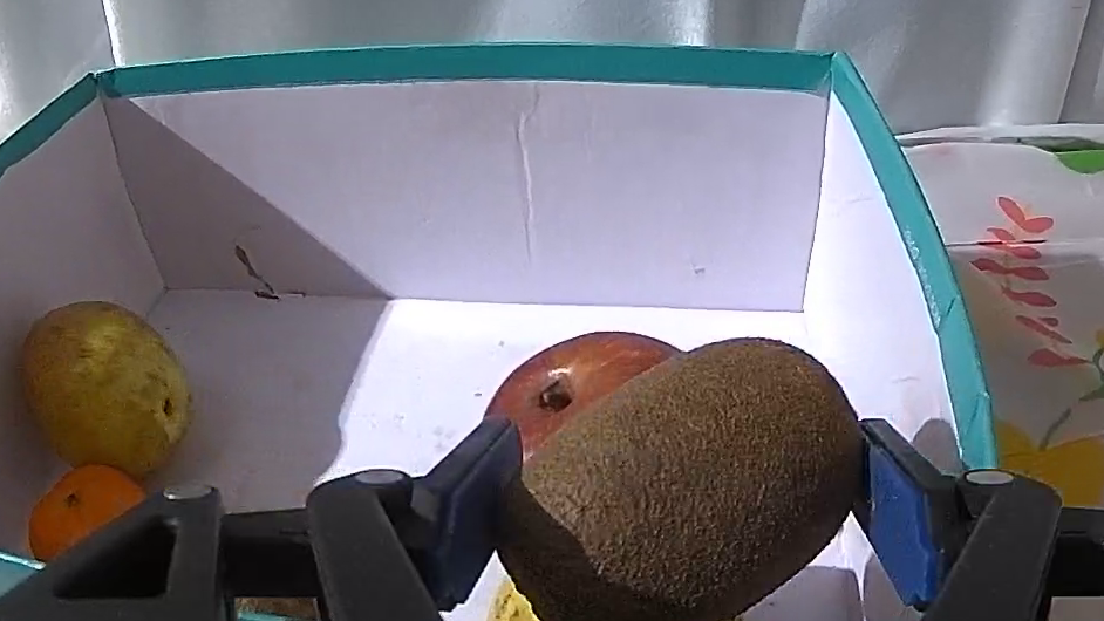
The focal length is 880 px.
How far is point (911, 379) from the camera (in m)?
0.195
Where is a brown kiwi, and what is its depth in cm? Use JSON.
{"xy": [688, 488], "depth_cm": 11.5}
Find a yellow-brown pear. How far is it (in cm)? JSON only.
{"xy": [104, 384], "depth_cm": 22.6}
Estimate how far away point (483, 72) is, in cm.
28.6
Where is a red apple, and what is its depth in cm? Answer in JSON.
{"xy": [583, 370], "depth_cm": 23.2}
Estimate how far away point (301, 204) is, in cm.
31.6
